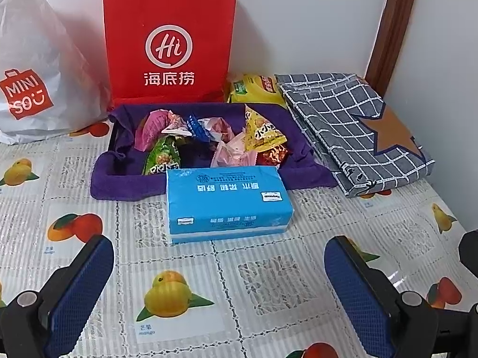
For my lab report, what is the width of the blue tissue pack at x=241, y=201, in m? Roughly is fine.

0.09

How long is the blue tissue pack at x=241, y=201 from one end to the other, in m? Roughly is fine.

0.15

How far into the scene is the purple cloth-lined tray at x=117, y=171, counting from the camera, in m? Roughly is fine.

0.44

